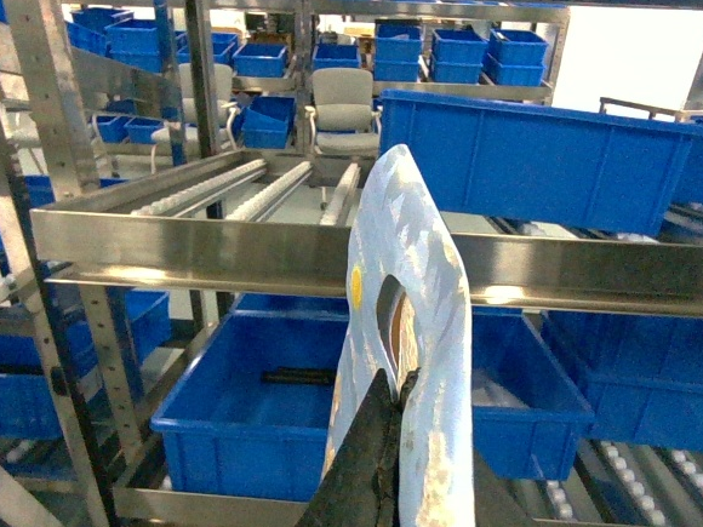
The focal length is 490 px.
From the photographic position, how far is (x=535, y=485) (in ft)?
3.290

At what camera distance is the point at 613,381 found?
0.985 meters

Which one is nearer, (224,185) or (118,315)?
(118,315)

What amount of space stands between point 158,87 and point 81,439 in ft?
2.713

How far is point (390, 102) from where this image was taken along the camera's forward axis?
708mm

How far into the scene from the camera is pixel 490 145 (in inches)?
28.32

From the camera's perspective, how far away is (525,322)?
125.9 cm

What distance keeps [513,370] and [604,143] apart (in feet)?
2.423

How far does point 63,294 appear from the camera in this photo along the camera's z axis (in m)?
0.877

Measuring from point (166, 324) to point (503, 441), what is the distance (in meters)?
1.107

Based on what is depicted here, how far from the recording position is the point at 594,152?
712 mm

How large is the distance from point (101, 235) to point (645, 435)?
1.105m

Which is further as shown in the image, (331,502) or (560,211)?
(560,211)

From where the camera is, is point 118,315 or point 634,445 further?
point 634,445

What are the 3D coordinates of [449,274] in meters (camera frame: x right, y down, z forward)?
(0.016, 0.002, 0.081)

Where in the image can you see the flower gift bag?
[407,333]

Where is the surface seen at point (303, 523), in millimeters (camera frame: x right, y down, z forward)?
(-6, 33, 61)

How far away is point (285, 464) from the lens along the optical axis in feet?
2.827
